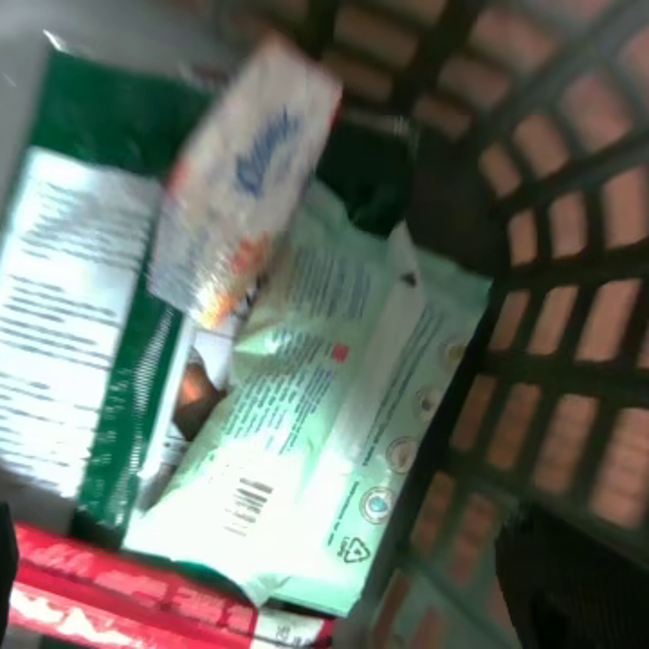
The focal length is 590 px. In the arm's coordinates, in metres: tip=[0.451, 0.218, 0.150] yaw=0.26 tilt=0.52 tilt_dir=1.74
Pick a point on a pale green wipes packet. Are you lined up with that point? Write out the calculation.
Pale green wipes packet: pixel (273, 511)
Where the gripper would land: (232, 449)
Gap right in the image ≈ 0.012 m
Gap up in the image ≈ -0.020 m
Image right, in the arm's axes = (cos(yaw), sin(yaw)) = (cos(0.26), sin(0.26)) = (0.966, 0.257)
Image up, in the arm's axes = (-sin(yaw), cos(yaw)) = (-0.257, 0.966)
Move = gap right · image right + gap up · image up = 0.012 · (0.966, 0.257) + (-0.020) · (-0.257, 0.966) = (0.017, -0.016) m
Target = tip + move = (0.451, 0.218) + (0.017, -0.016) = (0.468, 0.202) m
Length of the move = √(0.017² + (-0.016)²) = 0.023 m
Lined up (within 0.02 m)? 0.023 ≥ 0.02, so no
